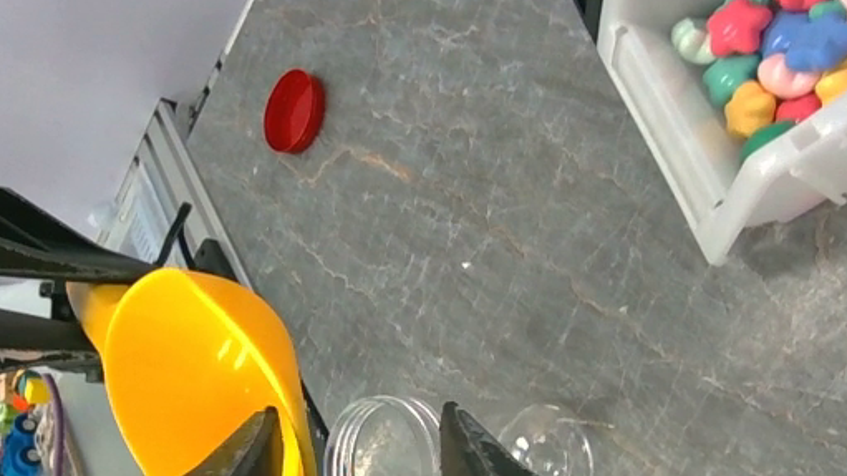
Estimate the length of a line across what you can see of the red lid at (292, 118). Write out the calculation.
Actual size: about 6.1 cm
Endpoints: (284, 151), (304, 72)
Size in the image = sqrt((304 - 284)^2 + (151 - 72)^2) = 81 px
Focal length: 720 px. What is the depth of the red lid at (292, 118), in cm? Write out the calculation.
Distance from the camera = focal length * actual size / size in the image = 720 * 6.1 / 81 = 54.2 cm
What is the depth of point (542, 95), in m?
0.390
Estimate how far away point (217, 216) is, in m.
0.648
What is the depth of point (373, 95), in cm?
49.7
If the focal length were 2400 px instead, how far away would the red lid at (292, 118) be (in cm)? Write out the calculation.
Distance from the camera = focal length * actual size / size in the image = 2400 * 6.1 / 81 = 180.7 cm
